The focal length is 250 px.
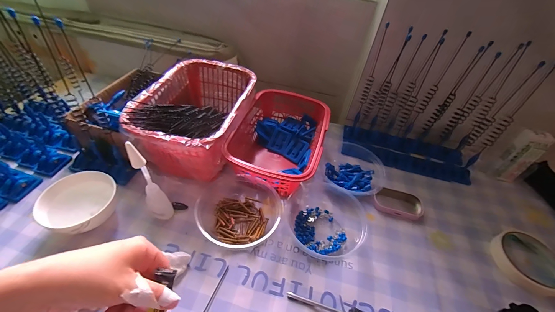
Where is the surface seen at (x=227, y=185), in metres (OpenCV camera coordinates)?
(-0.084, 0.049, 0.415)

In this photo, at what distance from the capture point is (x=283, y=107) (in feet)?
1.69

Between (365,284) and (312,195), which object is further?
(312,195)

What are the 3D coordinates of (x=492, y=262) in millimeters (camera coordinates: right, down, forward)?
(312, 155, 361)

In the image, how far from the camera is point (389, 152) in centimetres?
49.1

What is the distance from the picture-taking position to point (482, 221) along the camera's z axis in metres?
0.41

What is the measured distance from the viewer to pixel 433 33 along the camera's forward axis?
0.40 m

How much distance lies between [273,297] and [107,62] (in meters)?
0.65

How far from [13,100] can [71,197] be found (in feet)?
0.87

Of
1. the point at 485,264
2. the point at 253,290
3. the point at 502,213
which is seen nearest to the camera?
the point at 253,290

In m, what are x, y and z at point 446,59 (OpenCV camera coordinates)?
(0.281, -0.160, 0.412)

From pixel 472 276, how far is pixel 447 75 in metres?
0.32

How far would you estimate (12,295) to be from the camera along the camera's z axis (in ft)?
0.59

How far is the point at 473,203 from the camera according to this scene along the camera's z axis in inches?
17.31

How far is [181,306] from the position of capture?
29.2 centimetres

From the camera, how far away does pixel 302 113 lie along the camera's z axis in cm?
51.2

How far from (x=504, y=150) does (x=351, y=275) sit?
0.39m

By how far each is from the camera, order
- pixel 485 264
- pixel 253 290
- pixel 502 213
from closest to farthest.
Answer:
pixel 253 290, pixel 485 264, pixel 502 213

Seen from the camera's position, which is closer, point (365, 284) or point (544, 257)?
point (365, 284)

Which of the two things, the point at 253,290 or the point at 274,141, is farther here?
the point at 274,141

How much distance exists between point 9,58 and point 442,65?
0.74m

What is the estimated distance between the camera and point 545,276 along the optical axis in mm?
354

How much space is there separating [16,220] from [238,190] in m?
0.31
